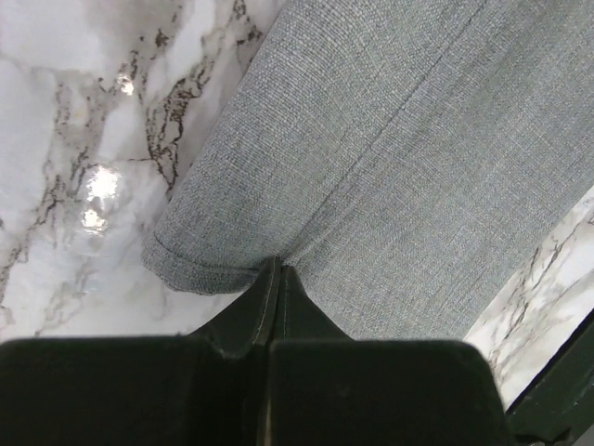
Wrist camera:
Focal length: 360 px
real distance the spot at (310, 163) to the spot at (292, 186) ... 0.01 m
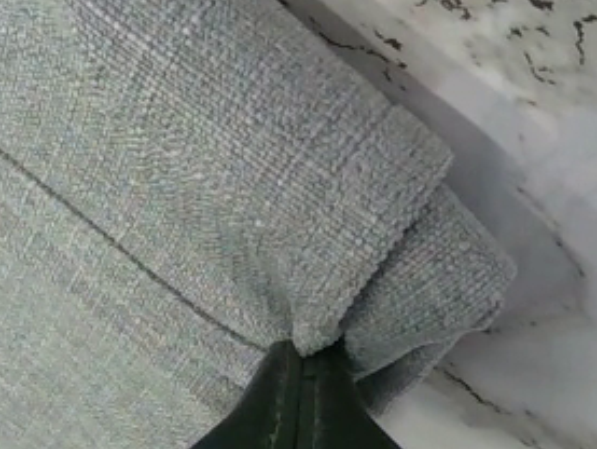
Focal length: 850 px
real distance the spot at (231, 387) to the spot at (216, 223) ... 0.04 m
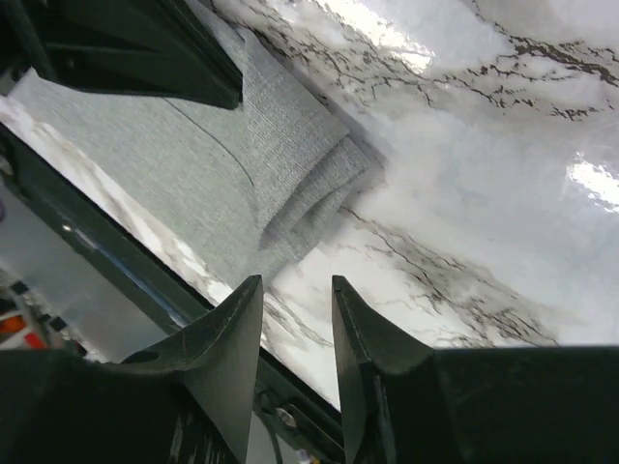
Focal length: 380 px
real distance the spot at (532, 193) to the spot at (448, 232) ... 0.04 m
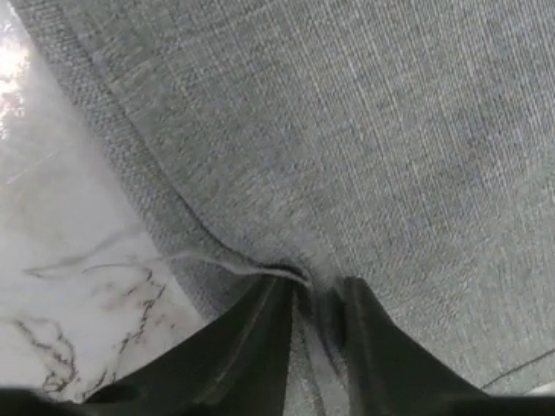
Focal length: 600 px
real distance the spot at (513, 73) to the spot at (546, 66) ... 0.01 m
